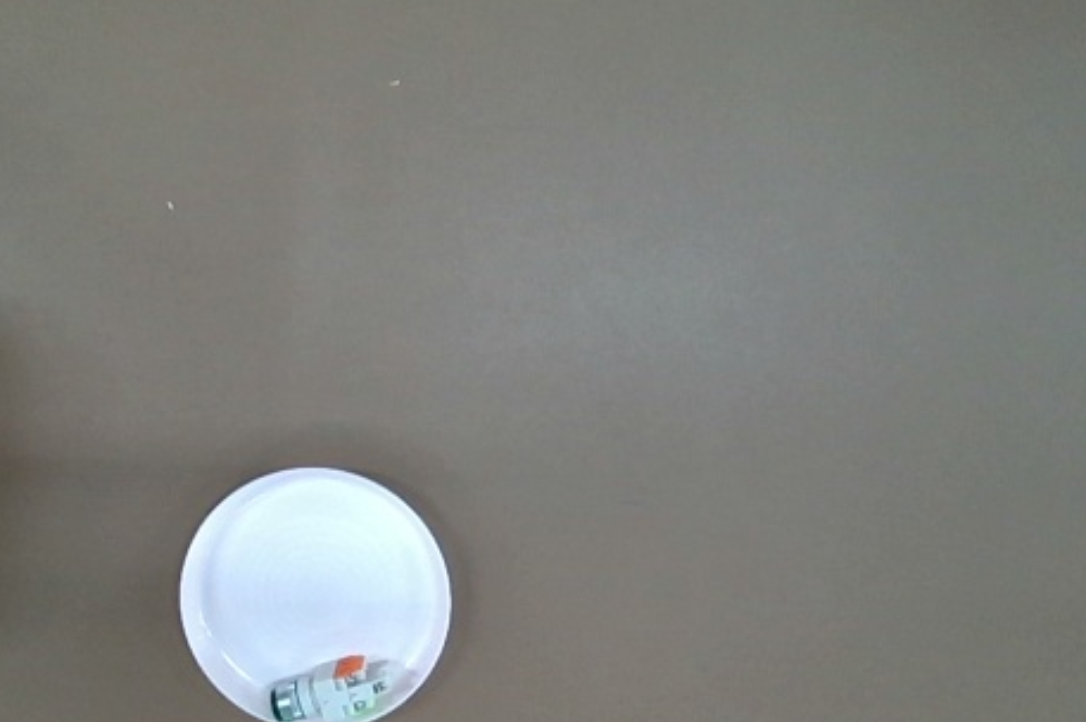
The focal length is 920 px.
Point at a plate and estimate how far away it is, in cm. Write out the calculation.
Position in the image: (314, 568)
Edges: (181, 599), (450, 599)
Size in the image = 450 − 181 = 269 px
True size ≈ 18.4 cm
Depth = focal length × true size ÷ size in the image = 920 × 18.4 ÷ 269 = 62.9 cm
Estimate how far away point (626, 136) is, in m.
0.587
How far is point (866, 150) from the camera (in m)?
0.582
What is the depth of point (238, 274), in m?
0.610
